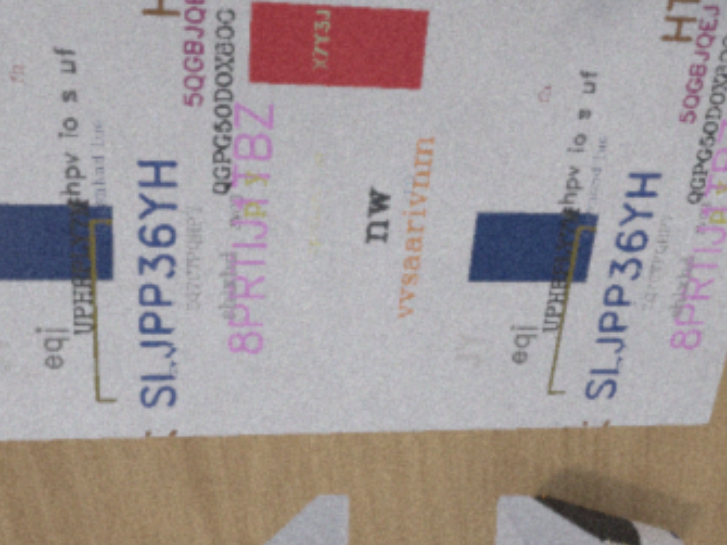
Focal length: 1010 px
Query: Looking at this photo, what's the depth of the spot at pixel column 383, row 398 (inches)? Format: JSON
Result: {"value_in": 11.9}
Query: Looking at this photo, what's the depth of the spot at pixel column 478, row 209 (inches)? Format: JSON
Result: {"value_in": 11.1}
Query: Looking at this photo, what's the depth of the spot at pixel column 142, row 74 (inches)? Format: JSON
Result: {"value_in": 9.9}
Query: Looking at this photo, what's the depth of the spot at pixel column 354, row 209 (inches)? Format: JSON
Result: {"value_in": 10.8}
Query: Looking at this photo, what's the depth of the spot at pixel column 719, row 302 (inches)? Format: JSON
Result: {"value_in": 12.2}
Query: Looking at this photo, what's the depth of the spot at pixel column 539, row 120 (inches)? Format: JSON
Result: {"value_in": 10.8}
